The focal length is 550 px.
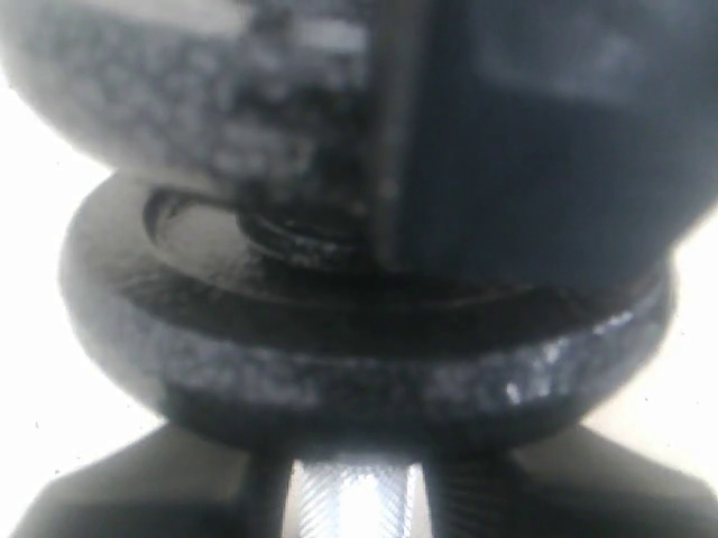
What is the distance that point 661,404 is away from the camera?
0.201 meters

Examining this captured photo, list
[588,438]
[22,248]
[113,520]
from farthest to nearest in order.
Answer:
[22,248] > [588,438] > [113,520]

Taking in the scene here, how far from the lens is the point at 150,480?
0.062 metres

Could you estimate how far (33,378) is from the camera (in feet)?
0.612

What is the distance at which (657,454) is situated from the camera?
0.204 metres

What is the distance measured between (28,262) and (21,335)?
2.4 cm

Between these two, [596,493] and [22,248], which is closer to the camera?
[596,493]

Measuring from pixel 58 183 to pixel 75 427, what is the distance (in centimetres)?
8.2

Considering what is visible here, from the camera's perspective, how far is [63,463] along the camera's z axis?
0.622ft

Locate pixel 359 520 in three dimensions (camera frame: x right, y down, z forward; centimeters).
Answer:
(0.1, 5.1, 10.2)

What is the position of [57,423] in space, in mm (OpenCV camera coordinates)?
(-101, 61, 188)

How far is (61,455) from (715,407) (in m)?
0.231

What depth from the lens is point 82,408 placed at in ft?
0.619

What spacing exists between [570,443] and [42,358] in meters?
0.175

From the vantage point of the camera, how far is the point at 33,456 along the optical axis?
188mm

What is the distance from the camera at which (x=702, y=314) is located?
198 millimetres

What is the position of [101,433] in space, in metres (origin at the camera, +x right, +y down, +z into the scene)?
(-0.087, 0.064, 0.190)

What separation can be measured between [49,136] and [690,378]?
0.771 ft

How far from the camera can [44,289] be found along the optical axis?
18.4cm

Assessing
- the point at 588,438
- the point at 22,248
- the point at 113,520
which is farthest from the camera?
the point at 22,248

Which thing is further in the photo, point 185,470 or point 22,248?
point 22,248

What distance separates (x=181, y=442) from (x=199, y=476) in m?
0.011
